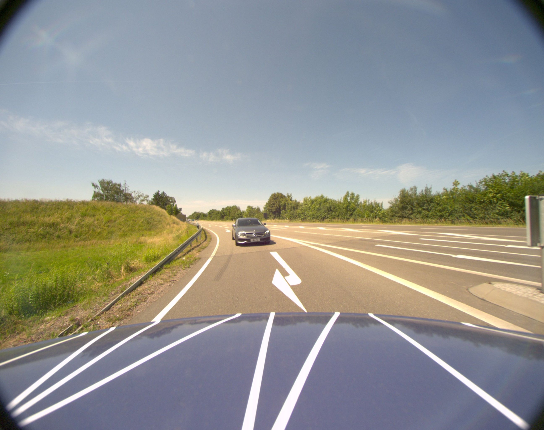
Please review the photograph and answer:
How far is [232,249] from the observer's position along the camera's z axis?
388 inches

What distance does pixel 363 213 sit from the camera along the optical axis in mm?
32333

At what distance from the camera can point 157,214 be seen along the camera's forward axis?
49.1 metres

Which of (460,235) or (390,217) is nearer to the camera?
(460,235)

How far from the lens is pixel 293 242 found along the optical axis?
37.8 feet

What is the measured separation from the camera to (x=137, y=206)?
42.0m

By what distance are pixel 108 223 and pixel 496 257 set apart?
43.5m

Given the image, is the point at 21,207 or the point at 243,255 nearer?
the point at 243,255

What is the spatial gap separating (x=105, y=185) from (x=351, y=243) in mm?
95396

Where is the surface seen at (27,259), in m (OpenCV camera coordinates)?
(-22.45, 3.88, 17.49)

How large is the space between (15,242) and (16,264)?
44.1 feet

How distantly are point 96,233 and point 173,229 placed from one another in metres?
14.3

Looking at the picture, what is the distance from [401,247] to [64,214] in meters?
43.2

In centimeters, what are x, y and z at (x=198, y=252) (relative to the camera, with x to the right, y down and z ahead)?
(-365, 172, 935)

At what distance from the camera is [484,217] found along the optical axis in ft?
58.7

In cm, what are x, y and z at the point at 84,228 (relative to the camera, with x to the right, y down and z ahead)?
(-2837, 177, 2874)

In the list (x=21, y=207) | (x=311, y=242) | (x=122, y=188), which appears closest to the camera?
(x=311, y=242)

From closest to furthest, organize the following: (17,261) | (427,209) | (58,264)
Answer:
(58,264), (17,261), (427,209)

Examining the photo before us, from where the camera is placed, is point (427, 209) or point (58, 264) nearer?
point (58, 264)

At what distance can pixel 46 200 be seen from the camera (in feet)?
99.8

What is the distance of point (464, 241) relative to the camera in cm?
956

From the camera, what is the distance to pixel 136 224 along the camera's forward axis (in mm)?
35911

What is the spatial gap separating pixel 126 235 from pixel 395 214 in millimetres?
41742
